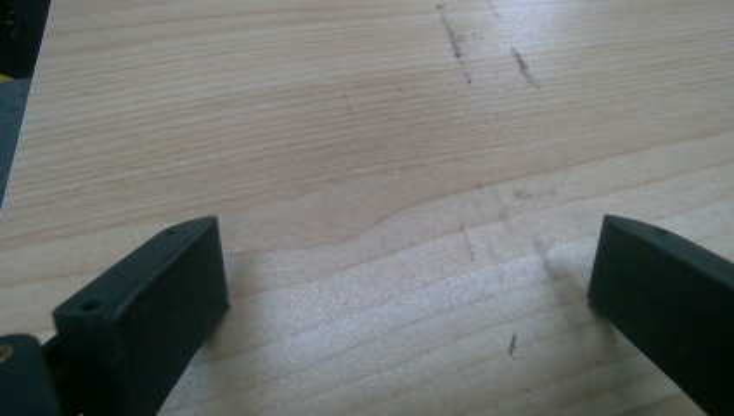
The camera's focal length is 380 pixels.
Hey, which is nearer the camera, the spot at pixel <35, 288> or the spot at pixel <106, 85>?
The spot at pixel <35, 288>
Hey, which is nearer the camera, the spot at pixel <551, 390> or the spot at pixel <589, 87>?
The spot at pixel <551, 390>
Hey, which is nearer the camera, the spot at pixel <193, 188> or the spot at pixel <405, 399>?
The spot at pixel <405, 399>
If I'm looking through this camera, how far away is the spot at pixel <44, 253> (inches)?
Approximately 4.1 in
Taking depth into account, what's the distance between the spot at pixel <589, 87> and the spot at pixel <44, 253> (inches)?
Approximately 7.0 in
